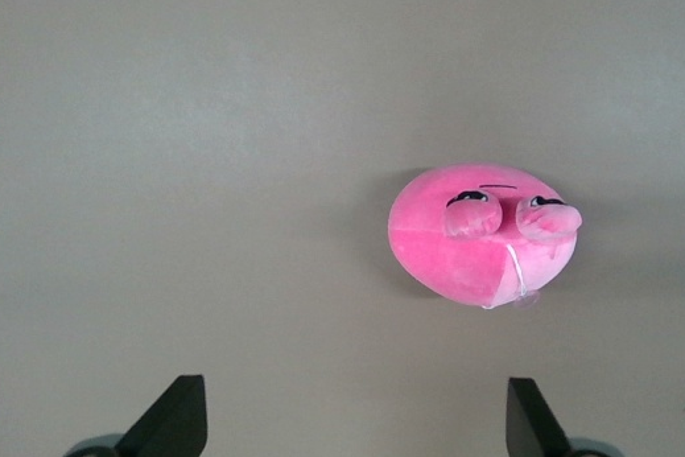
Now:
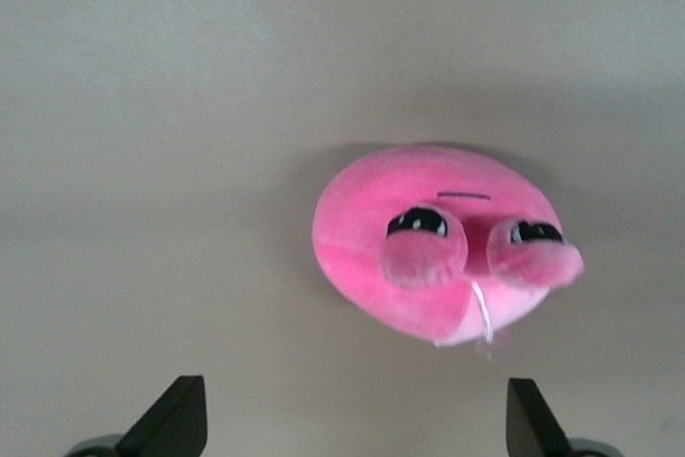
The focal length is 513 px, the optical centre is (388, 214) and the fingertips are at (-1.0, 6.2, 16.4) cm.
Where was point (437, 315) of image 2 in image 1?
[483, 275]
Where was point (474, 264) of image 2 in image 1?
[508, 229]
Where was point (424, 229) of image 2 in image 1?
[472, 198]
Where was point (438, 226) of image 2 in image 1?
[482, 197]
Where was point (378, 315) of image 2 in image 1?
[439, 284]
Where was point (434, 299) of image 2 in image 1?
[481, 261]
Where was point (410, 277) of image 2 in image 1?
[464, 227]
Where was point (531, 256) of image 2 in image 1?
[544, 212]
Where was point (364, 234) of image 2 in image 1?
[429, 217]
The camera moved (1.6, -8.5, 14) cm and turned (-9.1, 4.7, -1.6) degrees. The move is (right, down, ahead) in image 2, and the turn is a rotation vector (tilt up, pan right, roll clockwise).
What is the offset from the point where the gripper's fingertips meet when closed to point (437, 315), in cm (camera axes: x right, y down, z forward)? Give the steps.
Match in image 1: (483, 275)
Lens distortion: small
Without the rotation = (483, 275) rotated by (9.1, -4.7, 1.6) degrees = (439, 195)
Shift in y = 195 - 315 = -120 px
Pixels from centre = 195 - 214 = -19 px
Depth = (focal length * move down - pixels from centre * move ahead) / shift = (513 * (-8.5) - (-19) * 14) / (-120) = (-4360.5 - (-266)) / (-120) = -4094.5 / (-120) = 34.1 cm
Right of the camera = (x - centre x) * depth / focal length = (437 - 388) * 34.1 / 513 = 3.3 cm
Down from the camera = (y - centre y) * depth / focal length = (315 - 214) * 34.1 / 513 = 6.7 cm
From the fingertips = (right, down, depth) - fingertips = (3.3, 6.7, 34.1) - (-1.0, 6.2, 16.4) = (4.3, 0.5, 17.7) cm
Between the fingers? no
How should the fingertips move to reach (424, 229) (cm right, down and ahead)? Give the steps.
Match in image 1: (472, 198)
Lens distortion: small
Without the rotation = (472, 198) rotated by (9.1, -4.7, 1.6) degrees = (432, 118)
Shift in y = 118 - 229 = -111 px
Pixels from centre = 118 - 214 = -96 px
Depth = (focal length * move down - pixels from centre * move ahead) / shift = (513 * (-8.5) - (-96) * 14) / (-111) = (-4360.5 - (-1344)) / (-111) = -3016.5 / (-111) = 27.2 cm
Right of the camera = (x - centre x) * depth / focal length = (424 - 388) * 27.2 / 513 = 1.9 cm
Down from the camera = (y - centre y) * depth / focal length = (229 - 214) * 27.2 / 513 = 0.8 cm
From the fingertips = (right, down, depth) - fingertips = (1.9, 0.8, 27.2) - (-1.0, 6.2, 16.4) = (2.9, -5.4, 10.8) cm
Between the fingers? no
